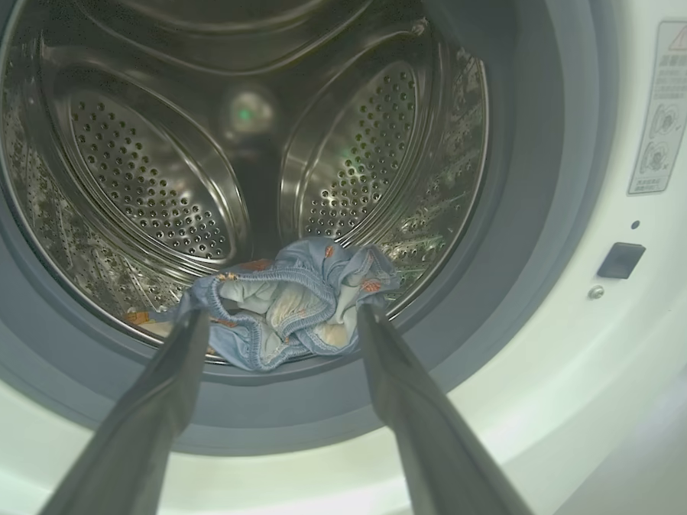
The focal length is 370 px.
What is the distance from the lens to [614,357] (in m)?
0.255

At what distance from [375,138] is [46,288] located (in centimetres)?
42.5

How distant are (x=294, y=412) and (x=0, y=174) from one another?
0.231m

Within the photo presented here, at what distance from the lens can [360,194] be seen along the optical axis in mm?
546

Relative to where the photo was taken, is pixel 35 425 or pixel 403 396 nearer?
pixel 403 396

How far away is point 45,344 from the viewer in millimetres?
179

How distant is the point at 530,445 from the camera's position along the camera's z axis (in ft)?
0.901

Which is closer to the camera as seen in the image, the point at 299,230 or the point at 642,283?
the point at 642,283

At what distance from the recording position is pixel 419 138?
52.4 cm

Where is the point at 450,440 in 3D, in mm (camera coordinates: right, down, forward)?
(19, 32, 65)

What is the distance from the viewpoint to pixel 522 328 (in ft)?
0.801

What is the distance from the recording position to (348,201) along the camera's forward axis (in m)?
0.544

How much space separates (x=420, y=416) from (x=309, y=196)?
0.471 meters

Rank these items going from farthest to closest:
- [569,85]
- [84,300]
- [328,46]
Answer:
[328,46] → [84,300] → [569,85]

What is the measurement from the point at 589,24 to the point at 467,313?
0.511 feet

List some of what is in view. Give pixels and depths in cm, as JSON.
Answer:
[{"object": "drum", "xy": [147, 175], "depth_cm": 47.8}]

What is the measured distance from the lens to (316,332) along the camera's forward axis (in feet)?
1.019

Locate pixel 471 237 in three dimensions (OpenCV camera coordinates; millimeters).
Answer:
(83, -13, 254)
